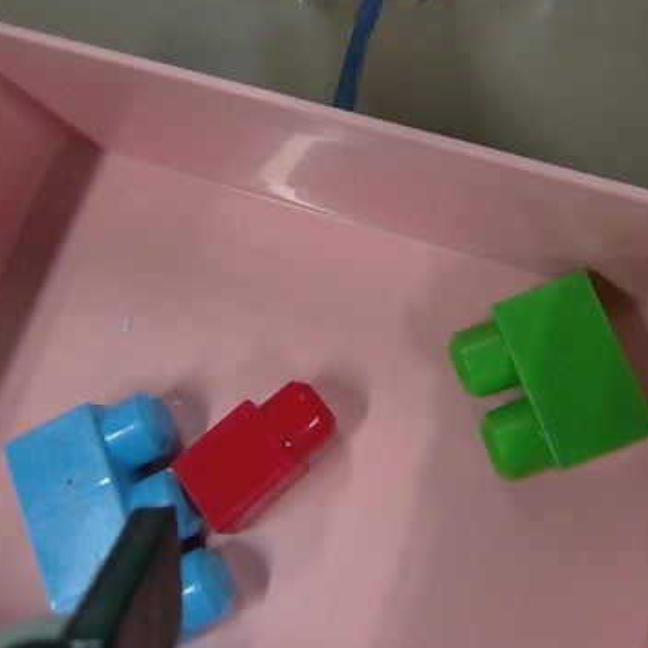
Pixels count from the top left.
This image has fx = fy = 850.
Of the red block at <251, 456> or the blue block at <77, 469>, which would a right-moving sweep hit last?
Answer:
the red block
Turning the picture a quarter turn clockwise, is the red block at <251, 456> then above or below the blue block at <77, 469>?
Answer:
below
